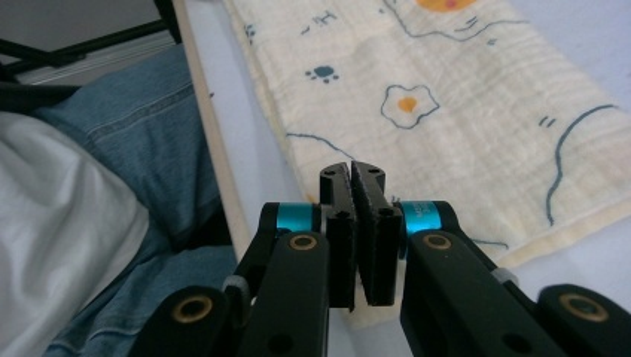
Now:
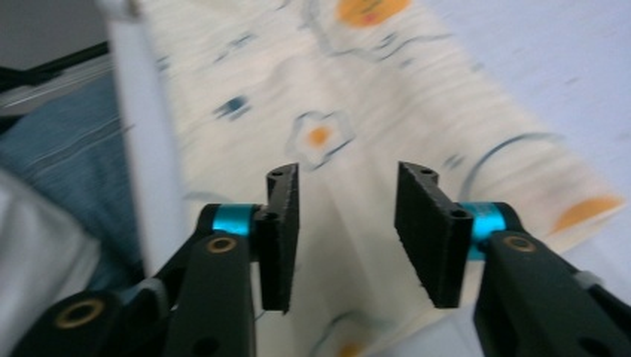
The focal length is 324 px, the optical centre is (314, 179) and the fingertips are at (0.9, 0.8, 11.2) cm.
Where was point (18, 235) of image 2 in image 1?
[88, 192]
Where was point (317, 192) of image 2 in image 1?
[413, 145]
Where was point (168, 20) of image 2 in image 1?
out of view
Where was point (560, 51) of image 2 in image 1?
out of view
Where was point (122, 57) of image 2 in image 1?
[198, 32]
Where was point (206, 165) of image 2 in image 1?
[302, 114]
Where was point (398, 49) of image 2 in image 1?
[481, 31]
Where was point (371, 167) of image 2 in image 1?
[462, 127]
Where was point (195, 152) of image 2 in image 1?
[290, 104]
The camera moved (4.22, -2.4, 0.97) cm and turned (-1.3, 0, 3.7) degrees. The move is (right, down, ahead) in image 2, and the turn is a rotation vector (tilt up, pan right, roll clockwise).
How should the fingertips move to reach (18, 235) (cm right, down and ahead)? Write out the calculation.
In image 1: (88, 192)
Lens distortion: small
With the camera's turn undone = (88, 192) rotated by (1.3, 0, -3.7) degrees = (89, 199)
Parallax in x = 89 − 18 = 71 px
Pixels from centre = 89 − 314 = -225 px
Depth = (focal length × move right − pixels from centre × move ahead) ÷ parallax = (324 × 4.22 − (-225) × 0.97) ÷ 71 = (1367.28 − (-218.25)) ÷ 71 = 1585.53 ÷ 71 = 22.3 cm
Right of the camera = (x − centre x) × depth ÷ focal length = (18 − 314) × 22.3 ÷ 324 = -20.4 cm
Down from the camera = (y − centre y) × depth ÷ focal length = (235 − 179) × 22.3 ÷ 324 = 3.9 cm
From the fingertips = (right, down, depth) − fingertips = (-20.4, 3.9, 22.3) − (0.9, 0.8, 11.2) = (-21.3, 3.1, 11.1) cm
Between the fingers? no
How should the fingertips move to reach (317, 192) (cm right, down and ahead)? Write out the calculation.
In image 1: (413, 145)
Lens distortion: small
With the camera's turn undone = (413, 145) rotated by (1.3, 0, -3.7) degrees = (411, 131)
Parallax in x = 411 − 317 = 94 px
Pixels from centre = 411 − 314 = 97 px
Depth = (focal length × move right − pixels from centre × move ahead) ÷ parallax = (324 × 4.22 − 97 × 0.97) ÷ 94 = (1367.28 − 94.09) ÷ 94 = 1273.19 ÷ 94 = 13.5 cm
Right of the camera = (x − centre x) × depth ÷ focal length = (317 − 314) × 13.5 ÷ 324 = 0.1 cm
Down from the camera = (y − centre y) × depth ÷ focal length = (192 − 179) × 13.5 ÷ 324 = 0.5 cm
From the fingertips = (right, down, depth) − fingertips = (0.1, 0.5, 13.5) − (0.9, 0.8, 11.2) = (-0.8, -0.3, 2.3) cm
Between the fingers? no
